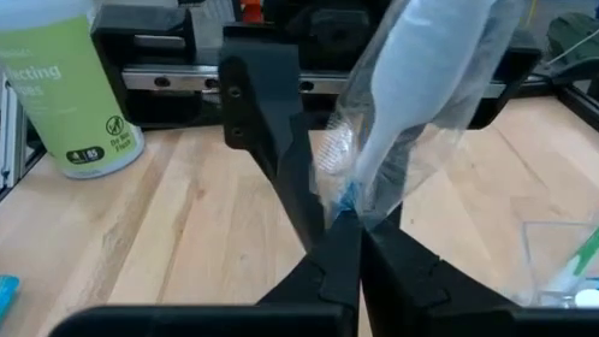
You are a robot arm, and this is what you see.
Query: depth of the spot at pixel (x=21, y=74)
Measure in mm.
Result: Depth: 405 mm.
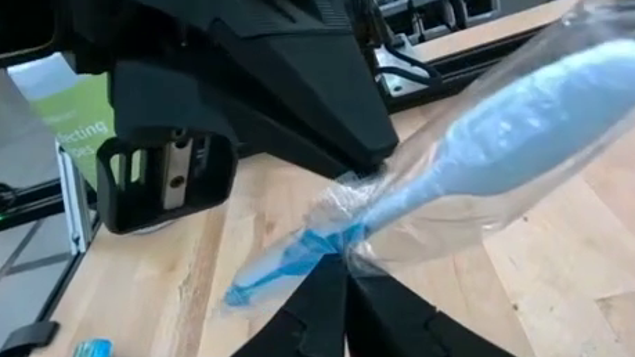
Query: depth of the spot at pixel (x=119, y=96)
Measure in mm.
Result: Depth: 130 mm.
